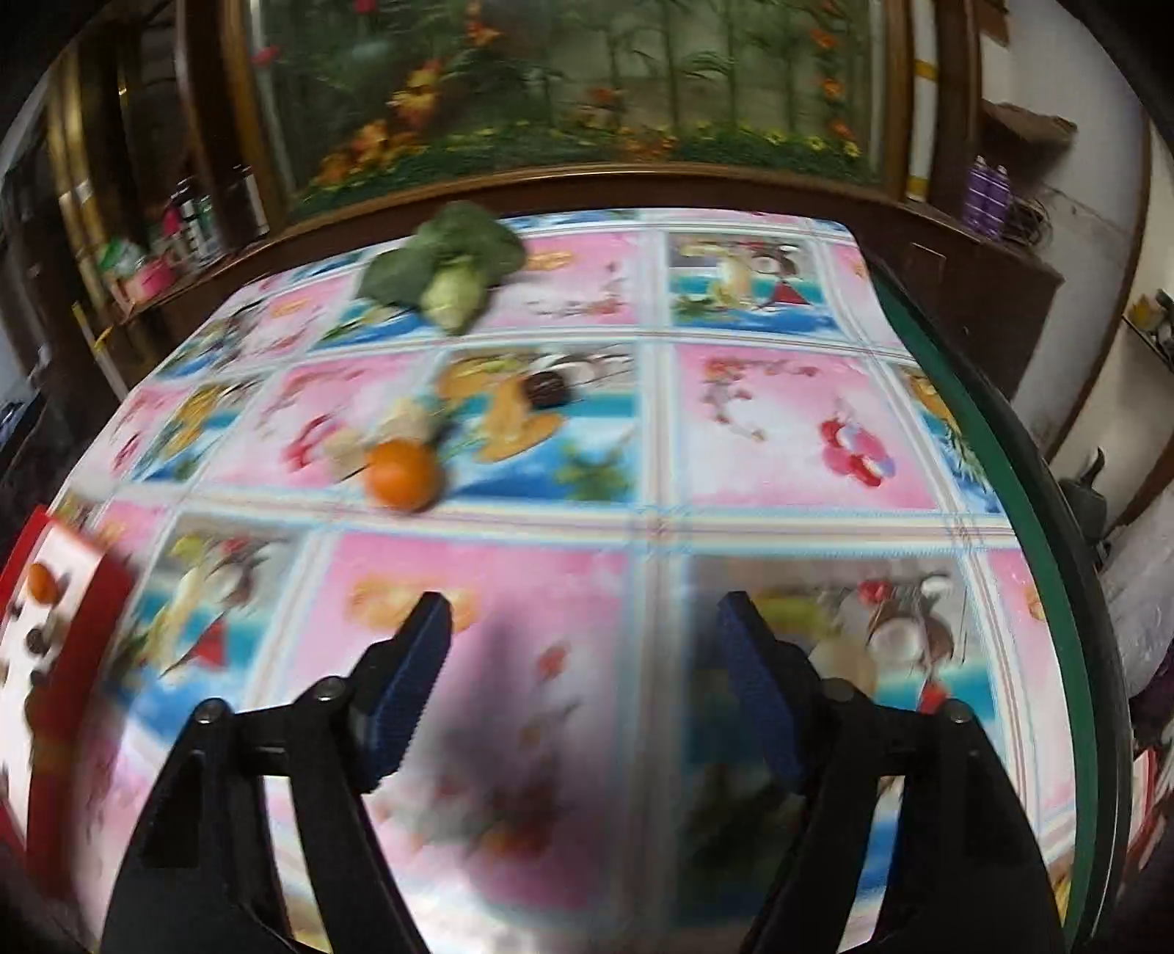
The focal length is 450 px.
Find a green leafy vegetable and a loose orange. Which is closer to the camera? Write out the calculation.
Green leafy vegetable: pixel (451, 271), depth ~ 26.3 cm
Loose orange: pixel (404, 474), depth ~ 16.2 cm
Compare the depths: 16.2 < 26.3
Closer to the camera: loose orange
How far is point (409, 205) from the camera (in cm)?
90.8
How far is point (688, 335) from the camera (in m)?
0.252
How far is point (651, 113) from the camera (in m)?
0.781
